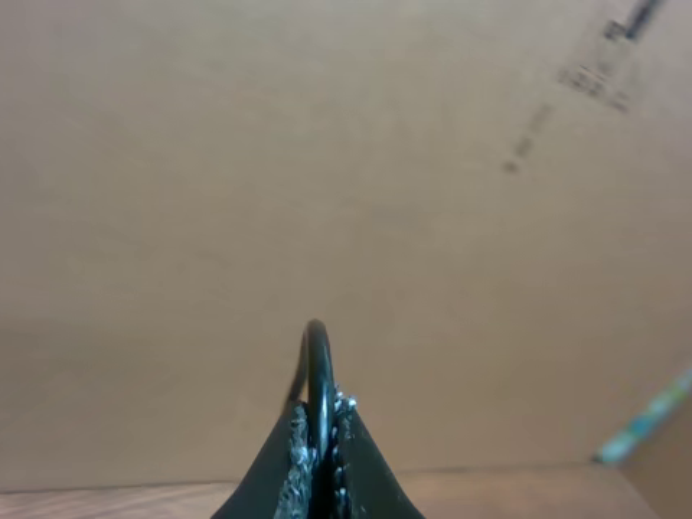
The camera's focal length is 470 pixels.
Prompt: At what distance from the camera does the spot at (537, 264) appear?
a: 216.0 cm
b: 114.5 cm
c: 407.4 cm
d: 60.7 cm
Response: d

Prompt: Need the closer of the spot at (584, 352) and the spot at (78, 352) to the camera.
a: the spot at (584, 352)
b: the spot at (78, 352)
Response: b

Prompt: What's the z-distance of the spot at (304, 238) from the camera?
a: 47.2 cm
b: 79.9 cm
c: 135.4 cm
d: 229.3 cm
Response: a

Prompt: Need the farther of the spot at (361, 300) and the spot at (95, 228) from the camera.
a: the spot at (361, 300)
b: the spot at (95, 228)
Response: a

Prompt: What's the spatial distance between the spot at (537, 264) and the spot at (95, 228)?
a: 23.4 cm
b: 238.9 cm
c: 50.7 cm
d: 110.1 cm
Response: c

Prompt: Tell me the distance from the viewpoint to the spot at (622, 472).
a: 178.5 cm
b: 101.7 cm
Response: b

